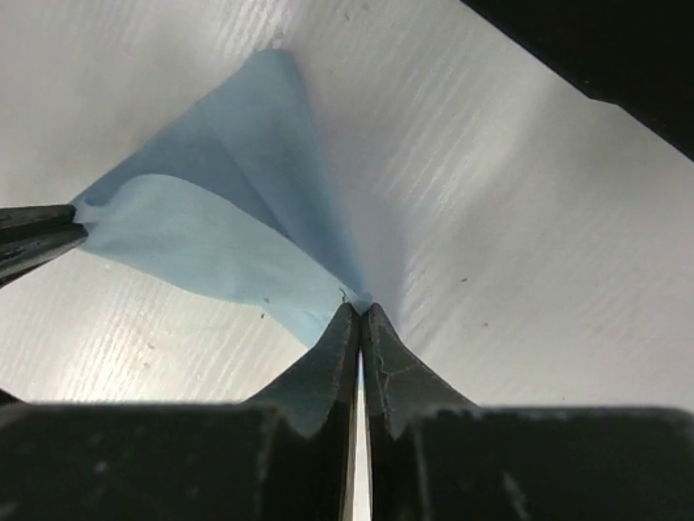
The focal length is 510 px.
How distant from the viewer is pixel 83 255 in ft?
0.702

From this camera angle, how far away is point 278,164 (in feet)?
0.597

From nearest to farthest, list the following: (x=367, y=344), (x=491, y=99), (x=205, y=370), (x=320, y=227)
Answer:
(x=367, y=344)
(x=491, y=99)
(x=320, y=227)
(x=205, y=370)

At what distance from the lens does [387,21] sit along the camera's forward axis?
0.532 feet

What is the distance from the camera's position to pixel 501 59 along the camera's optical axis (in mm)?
161

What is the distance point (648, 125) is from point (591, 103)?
0.030m

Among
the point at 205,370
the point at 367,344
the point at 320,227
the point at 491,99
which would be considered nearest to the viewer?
the point at 367,344

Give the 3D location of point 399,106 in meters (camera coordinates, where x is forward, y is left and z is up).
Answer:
(0.172, -0.018, 0.052)

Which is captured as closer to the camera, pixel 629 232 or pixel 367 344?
pixel 367 344

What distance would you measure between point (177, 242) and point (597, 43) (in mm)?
143

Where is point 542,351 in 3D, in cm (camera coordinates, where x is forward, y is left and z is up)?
(19.7, -7.6, -3.5)

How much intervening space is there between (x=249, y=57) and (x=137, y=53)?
4.1cm

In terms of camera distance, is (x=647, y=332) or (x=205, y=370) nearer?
(x=647, y=332)

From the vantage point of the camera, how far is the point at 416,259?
0.627 feet

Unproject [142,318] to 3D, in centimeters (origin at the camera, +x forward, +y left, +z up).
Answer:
(22.1, 8.7, -2.5)

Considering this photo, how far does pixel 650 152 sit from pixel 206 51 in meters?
0.153

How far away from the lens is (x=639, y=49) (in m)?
0.144

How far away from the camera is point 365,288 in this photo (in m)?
0.198

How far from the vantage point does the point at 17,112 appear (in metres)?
0.194

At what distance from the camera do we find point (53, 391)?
0.246 meters

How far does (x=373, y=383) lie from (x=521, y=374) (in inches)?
5.22

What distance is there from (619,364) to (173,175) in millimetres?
182

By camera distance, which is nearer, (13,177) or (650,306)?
(650,306)
